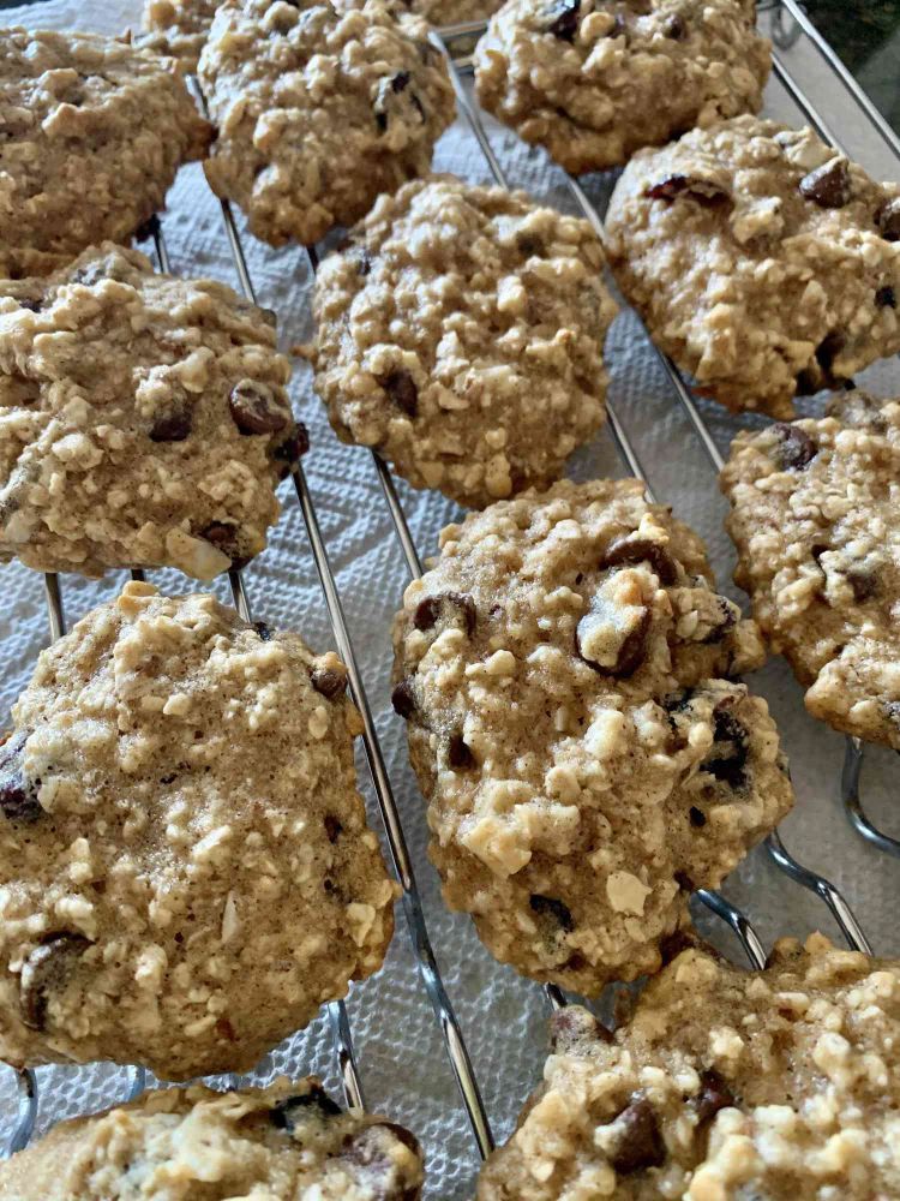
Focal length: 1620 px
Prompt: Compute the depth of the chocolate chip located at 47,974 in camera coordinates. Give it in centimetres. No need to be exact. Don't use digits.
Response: twenty centimetres

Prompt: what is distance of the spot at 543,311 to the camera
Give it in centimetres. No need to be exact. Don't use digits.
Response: twenty-four centimetres

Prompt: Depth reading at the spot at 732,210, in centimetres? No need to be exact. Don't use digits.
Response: twenty-five centimetres

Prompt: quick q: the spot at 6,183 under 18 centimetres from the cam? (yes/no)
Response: no

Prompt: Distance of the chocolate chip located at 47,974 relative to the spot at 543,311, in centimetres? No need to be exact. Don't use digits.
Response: twelve centimetres

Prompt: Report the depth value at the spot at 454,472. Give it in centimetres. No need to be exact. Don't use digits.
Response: twenty-four centimetres

